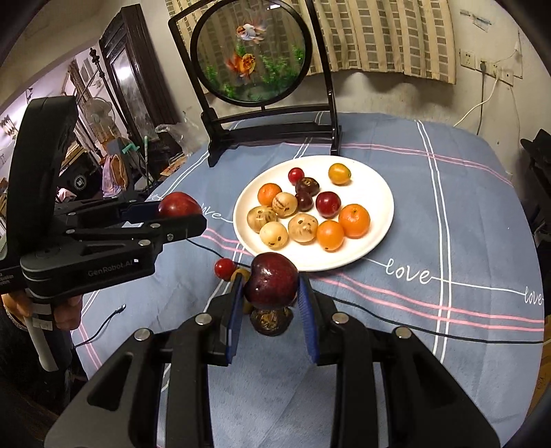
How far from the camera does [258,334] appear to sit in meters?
0.237

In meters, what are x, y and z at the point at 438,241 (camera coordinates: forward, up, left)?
(0.236, -0.023, -0.237)

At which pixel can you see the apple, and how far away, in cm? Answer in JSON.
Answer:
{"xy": [179, 204], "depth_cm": 15.8}

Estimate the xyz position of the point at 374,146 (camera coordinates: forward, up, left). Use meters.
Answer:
(0.414, 0.177, -0.229)

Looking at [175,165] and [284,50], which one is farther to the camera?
[175,165]

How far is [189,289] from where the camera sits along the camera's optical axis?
304 mm

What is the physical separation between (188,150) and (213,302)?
1.263m

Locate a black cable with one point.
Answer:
(436, 333)

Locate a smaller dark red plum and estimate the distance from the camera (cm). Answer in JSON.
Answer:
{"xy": [270, 281], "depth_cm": 10.6}

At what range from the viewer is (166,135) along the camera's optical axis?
1.349m

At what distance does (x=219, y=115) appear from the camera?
4.321ft

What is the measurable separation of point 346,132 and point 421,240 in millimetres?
361

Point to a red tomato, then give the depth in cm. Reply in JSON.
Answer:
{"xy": [225, 268], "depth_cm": 29.3}

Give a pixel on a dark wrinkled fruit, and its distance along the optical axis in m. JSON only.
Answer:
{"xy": [270, 320], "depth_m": 0.225}

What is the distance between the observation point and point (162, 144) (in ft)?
4.807

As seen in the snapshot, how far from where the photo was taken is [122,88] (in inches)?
45.91

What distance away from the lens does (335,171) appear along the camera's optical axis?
351mm

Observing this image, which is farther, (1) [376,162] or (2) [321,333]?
(1) [376,162]

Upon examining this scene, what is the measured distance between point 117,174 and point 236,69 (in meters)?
1.823

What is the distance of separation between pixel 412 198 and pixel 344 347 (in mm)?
325

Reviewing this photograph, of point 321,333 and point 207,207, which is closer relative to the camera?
point 321,333

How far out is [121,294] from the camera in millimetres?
330
